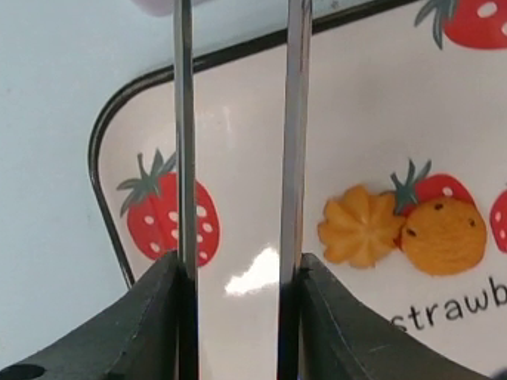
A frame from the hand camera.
Suppose the arm on whichever side of the frame is closer handles the orange cookie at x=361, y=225. Is that the right-side arm?
Answer: yes
To push the orange cookie out of the shot without it ever being centred, should the camera turn left or right?
Answer: left
